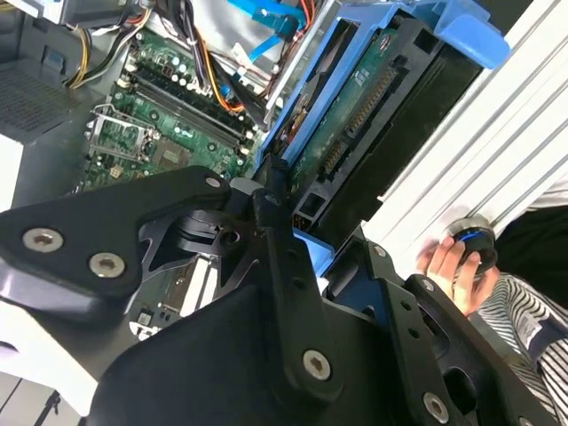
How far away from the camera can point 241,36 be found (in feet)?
1.257

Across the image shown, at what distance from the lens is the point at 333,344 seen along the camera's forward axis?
0.072 m

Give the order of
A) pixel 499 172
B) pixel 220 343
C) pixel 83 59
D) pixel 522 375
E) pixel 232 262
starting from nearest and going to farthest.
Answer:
1. pixel 220 343
2. pixel 232 262
3. pixel 83 59
4. pixel 499 172
5. pixel 522 375

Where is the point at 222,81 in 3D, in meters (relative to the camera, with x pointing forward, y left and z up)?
(0.347, 0.060, 0.128)

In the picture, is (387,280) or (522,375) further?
(522,375)

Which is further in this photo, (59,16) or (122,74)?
(122,74)

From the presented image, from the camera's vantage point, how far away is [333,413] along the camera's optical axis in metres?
0.064

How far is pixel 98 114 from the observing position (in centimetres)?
38.5

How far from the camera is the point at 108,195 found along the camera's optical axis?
0.086 meters

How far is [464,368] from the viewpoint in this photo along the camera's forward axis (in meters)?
0.097

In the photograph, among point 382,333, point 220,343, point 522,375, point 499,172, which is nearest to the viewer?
point 220,343

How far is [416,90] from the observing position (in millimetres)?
110

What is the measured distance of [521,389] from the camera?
0.293ft

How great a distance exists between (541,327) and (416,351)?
2.276 feet

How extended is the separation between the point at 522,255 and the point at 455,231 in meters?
0.310

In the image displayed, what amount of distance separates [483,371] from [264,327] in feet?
0.205

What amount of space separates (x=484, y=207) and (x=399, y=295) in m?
0.457

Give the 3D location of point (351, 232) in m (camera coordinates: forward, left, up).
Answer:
(0.133, -0.026, -0.008)

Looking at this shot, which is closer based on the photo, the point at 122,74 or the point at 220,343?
the point at 220,343

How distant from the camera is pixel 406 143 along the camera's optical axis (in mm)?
117

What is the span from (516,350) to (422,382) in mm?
938

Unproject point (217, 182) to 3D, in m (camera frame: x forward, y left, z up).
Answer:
(0.116, 0.021, 0.009)

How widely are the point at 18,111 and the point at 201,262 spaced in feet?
0.955
